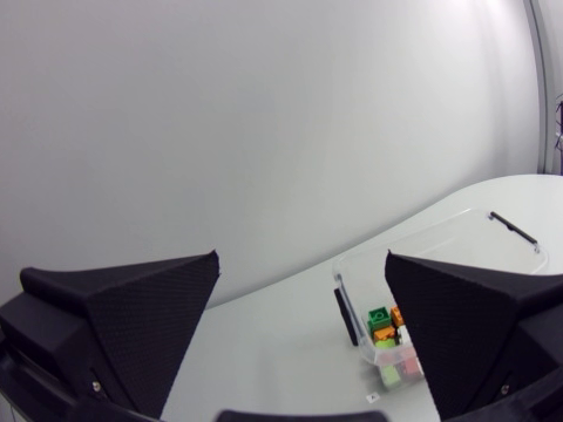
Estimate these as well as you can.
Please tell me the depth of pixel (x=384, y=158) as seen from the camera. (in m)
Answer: Depth: 0.64 meters.
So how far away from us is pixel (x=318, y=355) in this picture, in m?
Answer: Depth: 0.43 meters.
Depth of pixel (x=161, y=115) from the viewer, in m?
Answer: Maybe 0.46 meters.
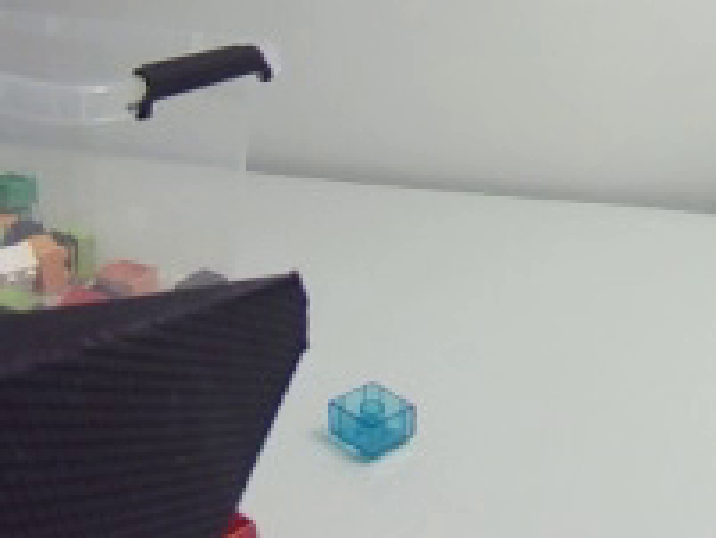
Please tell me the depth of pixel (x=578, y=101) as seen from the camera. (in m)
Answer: Depth: 0.77 meters.
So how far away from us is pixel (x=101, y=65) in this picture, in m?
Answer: Depth: 0.55 meters.
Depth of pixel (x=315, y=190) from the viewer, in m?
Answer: Maybe 0.78 meters.
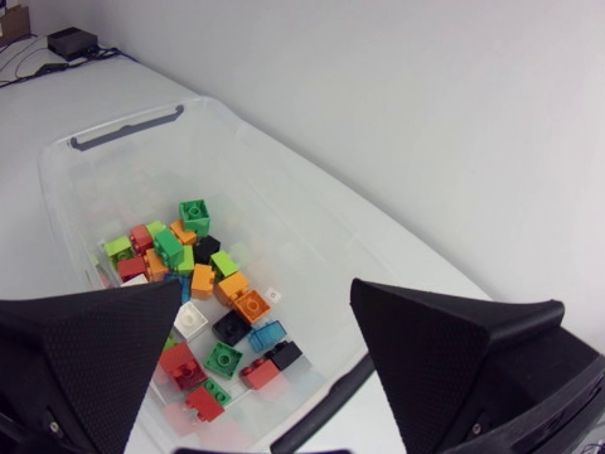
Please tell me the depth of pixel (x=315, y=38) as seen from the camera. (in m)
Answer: Depth: 0.40 meters.
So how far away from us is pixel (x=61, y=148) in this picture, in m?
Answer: Depth: 0.17 meters.
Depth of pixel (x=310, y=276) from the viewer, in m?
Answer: Maybe 0.26 meters.
